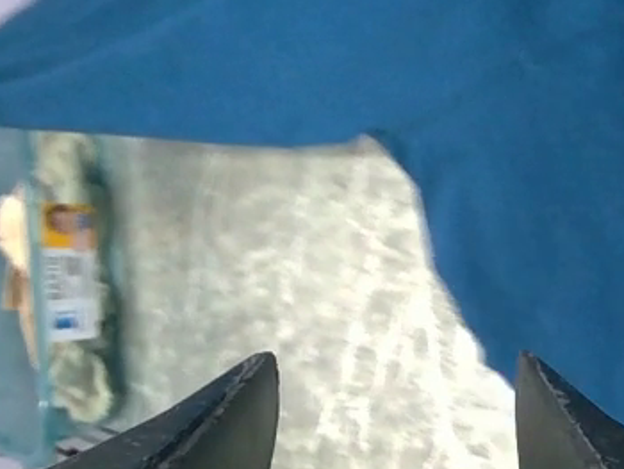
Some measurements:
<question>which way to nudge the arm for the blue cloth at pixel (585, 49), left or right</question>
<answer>Right</answer>
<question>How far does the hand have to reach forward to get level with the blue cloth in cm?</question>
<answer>16.8 cm</answer>
